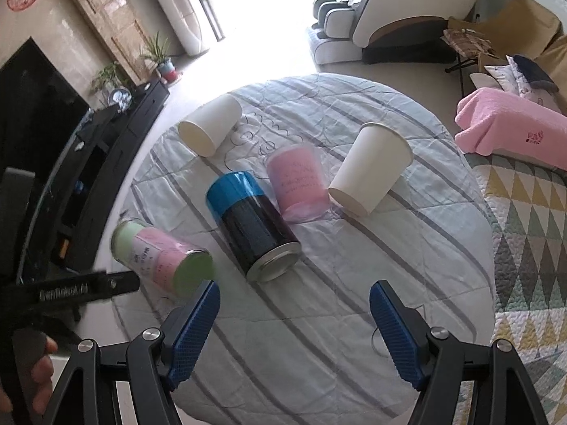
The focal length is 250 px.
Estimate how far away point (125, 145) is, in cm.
136.5
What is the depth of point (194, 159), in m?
0.361
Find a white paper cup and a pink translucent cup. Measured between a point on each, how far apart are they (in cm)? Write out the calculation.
White paper cup: at (379, 154), depth ≈ 23.9 cm
Pink translucent cup: at (294, 170), depth ≈ 25.4 cm
Offset in the image plane ≈ 8.9 cm
Depth offset = 25.4 - 23.9 = 1.5 cm
Distance = √(offset in the image plane² + depth offset²) = √(8.9² + 1.5²) = 9.0 cm
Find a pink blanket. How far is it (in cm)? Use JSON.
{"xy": [496, 119], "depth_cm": 49.2}
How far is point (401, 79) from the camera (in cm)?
134.2
